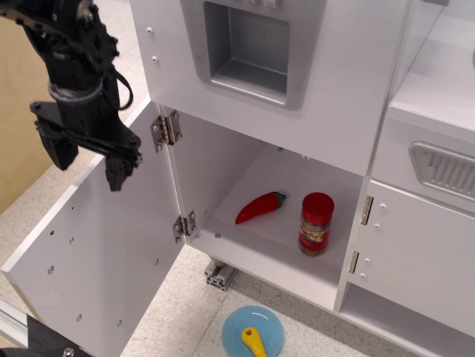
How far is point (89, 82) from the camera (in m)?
0.334
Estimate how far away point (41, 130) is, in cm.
38.9
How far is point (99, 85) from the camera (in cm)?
34.5
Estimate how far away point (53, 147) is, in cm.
39.9
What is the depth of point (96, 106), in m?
0.358
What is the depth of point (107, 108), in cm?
37.8
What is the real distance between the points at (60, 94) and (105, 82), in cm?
3.7
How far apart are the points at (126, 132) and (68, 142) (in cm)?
6.1
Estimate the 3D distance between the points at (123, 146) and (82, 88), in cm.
6.0
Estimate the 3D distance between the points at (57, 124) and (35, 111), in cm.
2.4
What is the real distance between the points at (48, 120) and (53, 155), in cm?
3.5
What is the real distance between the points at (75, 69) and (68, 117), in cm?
5.7
